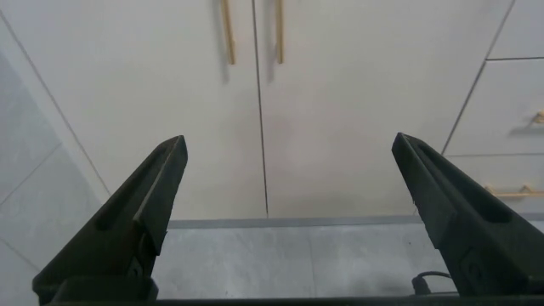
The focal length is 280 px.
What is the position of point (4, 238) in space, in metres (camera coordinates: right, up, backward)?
(-0.463, -0.143, -0.476)

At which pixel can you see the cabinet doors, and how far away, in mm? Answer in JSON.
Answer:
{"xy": [254, 110], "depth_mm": 549}

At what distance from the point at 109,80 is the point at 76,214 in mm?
342

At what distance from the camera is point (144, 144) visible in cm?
59.6

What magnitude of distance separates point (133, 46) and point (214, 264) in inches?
23.58

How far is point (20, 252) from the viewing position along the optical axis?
50.4cm

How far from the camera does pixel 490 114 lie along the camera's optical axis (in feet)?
1.871

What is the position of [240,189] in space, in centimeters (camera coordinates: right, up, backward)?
(-7.8, -8.2, -69.3)

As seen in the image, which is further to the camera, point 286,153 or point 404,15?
point 286,153

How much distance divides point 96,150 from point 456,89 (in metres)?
0.755

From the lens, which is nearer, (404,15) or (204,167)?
(404,15)

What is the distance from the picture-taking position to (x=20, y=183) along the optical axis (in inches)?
19.75

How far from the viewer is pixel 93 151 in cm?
60.6

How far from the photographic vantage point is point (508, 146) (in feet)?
2.067

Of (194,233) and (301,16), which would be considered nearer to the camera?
(301,16)

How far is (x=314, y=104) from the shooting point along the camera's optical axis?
54.4cm

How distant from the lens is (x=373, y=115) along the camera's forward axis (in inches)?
22.12

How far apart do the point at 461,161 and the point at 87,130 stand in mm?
840
